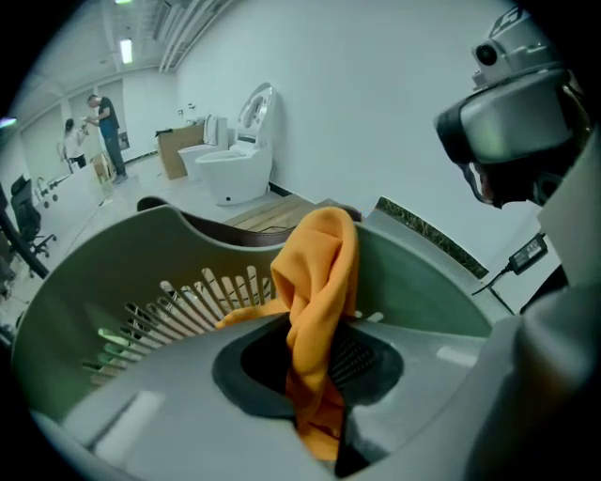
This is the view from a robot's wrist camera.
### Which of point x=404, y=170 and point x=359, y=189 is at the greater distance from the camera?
point x=359, y=189

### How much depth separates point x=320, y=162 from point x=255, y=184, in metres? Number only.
0.163

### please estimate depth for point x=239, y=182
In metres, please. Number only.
1.010

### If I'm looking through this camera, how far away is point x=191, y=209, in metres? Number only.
0.989

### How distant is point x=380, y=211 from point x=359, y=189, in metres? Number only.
0.212

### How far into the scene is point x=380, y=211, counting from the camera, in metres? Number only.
0.873

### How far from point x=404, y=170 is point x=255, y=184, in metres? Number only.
1.091

